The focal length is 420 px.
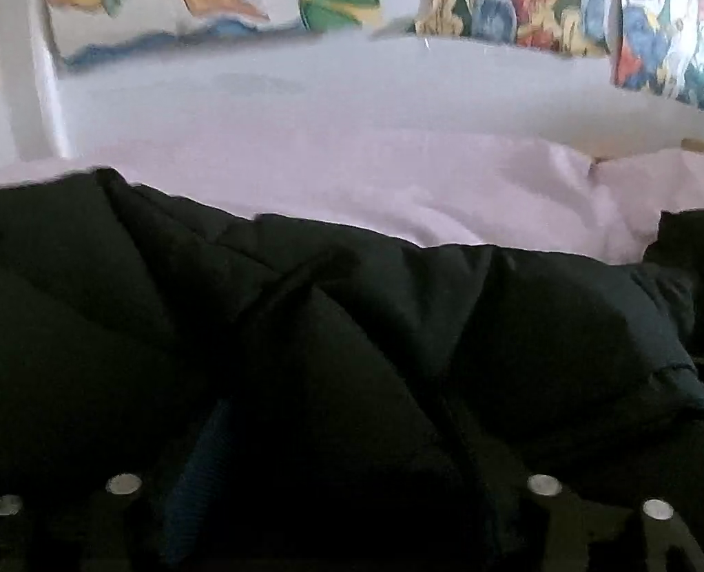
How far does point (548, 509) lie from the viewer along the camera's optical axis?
62 millimetres

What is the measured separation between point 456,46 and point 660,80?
0.988 feet

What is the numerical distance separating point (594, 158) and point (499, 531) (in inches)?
14.23

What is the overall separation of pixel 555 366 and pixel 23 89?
38.7 cm

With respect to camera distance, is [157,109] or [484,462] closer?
[484,462]

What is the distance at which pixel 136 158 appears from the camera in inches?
8.78

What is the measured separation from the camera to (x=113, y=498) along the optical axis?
0.063 metres

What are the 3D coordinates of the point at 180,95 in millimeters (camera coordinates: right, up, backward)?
(-130, 148, -282)

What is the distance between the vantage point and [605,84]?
36.2 cm

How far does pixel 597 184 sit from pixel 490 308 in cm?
23.2

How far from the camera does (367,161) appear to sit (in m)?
0.250

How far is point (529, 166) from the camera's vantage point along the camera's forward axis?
27.7 cm

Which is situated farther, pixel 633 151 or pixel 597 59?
pixel 633 151

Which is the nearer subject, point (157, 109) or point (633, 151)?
point (157, 109)

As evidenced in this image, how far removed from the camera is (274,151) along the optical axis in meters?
0.243

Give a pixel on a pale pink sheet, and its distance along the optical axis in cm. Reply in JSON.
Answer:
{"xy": [397, 185], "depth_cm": 23.2}

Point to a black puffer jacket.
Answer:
[53,342]

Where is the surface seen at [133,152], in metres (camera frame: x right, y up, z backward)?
(-0.137, 0.085, -0.232)

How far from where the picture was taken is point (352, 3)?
0.903 ft
